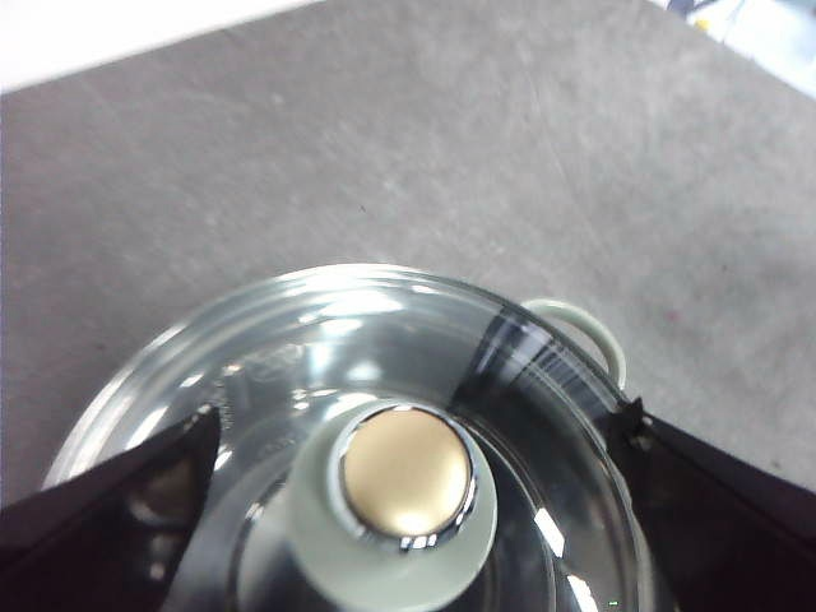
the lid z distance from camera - 0.301 m.
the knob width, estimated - 0.042 m.
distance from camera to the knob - 0.183 m.
